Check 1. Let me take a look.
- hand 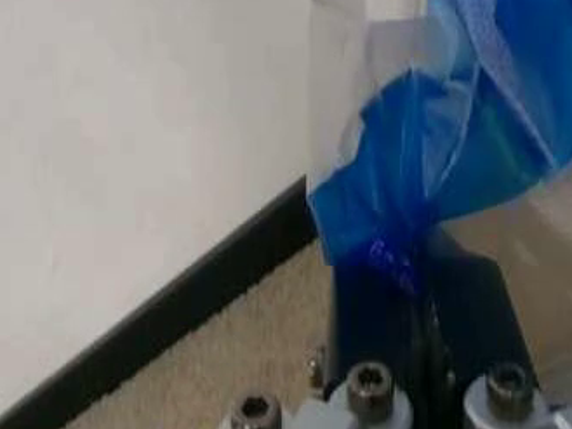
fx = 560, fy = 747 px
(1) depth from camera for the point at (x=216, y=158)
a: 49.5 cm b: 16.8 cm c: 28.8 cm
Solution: a
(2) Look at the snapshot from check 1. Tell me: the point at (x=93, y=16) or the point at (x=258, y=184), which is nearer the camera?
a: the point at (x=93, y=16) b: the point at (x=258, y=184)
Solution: a
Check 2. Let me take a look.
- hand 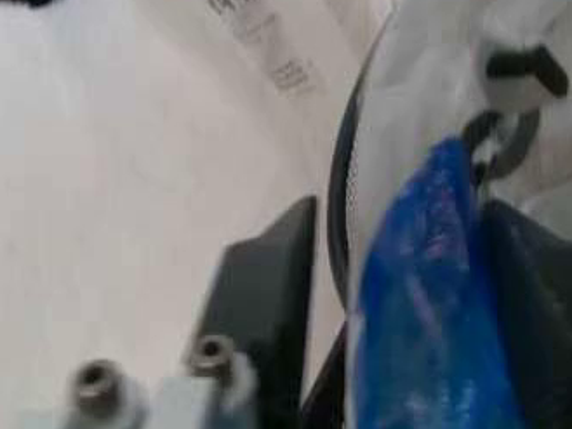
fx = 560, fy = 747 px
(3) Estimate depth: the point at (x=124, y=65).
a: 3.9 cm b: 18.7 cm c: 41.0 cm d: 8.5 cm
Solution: c
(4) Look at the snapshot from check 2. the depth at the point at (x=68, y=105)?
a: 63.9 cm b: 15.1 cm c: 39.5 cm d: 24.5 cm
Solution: c
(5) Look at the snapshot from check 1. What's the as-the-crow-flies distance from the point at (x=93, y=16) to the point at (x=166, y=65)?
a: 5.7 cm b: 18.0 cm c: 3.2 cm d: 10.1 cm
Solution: a
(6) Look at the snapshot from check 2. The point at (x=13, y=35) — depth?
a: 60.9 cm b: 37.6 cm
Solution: b
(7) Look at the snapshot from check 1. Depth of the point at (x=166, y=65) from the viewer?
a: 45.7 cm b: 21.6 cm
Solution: a
